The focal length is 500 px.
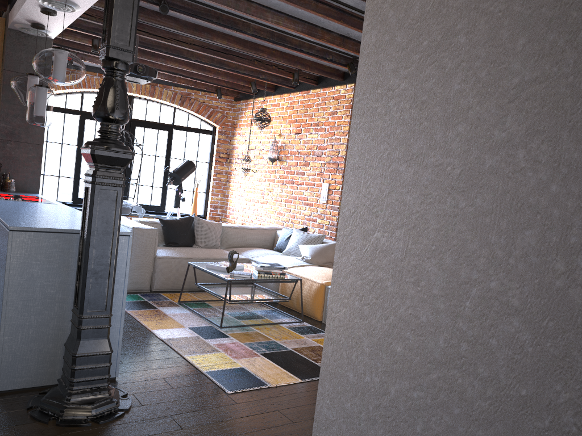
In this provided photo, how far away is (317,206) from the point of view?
658 cm

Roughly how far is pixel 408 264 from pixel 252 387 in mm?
2432

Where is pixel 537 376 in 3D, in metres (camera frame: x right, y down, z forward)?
(0.27, 0.17, 0.56)

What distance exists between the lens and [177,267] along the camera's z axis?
17.0ft

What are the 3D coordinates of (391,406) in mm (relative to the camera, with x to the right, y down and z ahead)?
(145, 267, 727)

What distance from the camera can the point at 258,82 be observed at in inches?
288

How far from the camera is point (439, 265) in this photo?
2.21 feet

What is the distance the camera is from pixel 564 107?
555mm

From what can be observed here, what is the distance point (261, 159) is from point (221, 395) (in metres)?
5.33

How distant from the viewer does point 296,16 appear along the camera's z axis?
451 cm

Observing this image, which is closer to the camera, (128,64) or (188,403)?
(128,64)

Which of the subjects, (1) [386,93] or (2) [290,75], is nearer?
(1) [386,93]

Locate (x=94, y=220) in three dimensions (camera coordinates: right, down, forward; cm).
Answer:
(-92, 0, 235)

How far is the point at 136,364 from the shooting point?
3.10m

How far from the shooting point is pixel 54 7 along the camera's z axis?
394cm

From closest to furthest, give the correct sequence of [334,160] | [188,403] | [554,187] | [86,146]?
[554,187] < [86,146] < [188,403] < [334,160]

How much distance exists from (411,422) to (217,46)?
5653 mm

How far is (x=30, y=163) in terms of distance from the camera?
201 inches

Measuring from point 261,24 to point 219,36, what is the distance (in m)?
0.62

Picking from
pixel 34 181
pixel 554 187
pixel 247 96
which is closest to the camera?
pixel 554 187

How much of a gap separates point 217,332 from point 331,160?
10.5 feet

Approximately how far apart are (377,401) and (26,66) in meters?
5.36

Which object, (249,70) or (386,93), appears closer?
(386,93)
